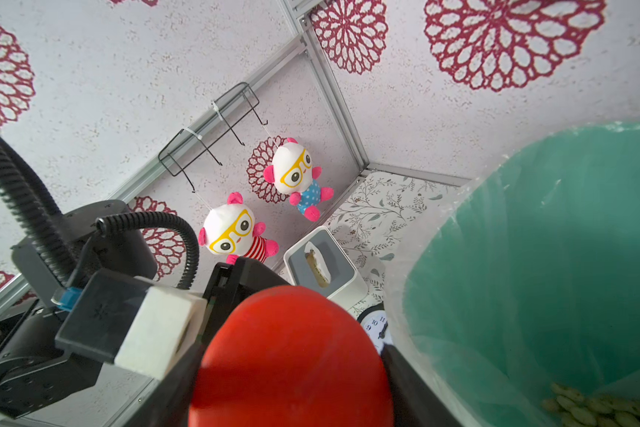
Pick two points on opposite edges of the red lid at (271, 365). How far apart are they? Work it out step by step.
Real size ≈ 6.0 cm
Endpoints: (201, 365), (383, 365)
Apparent size = 383 − 201 = 182 px
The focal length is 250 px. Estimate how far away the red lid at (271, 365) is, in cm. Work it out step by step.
Depth = focal length × real size ÷ apparent size = 250 × 6.0 ÷ 182 = 8.2 cm
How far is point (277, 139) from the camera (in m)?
0.655
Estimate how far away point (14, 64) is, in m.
0.404
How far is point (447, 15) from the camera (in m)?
0.379
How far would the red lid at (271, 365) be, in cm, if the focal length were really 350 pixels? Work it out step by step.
Depth = focal length × real size ÷ apparent size = 350 × 6.0 ÷ 182 = 11.5 cm
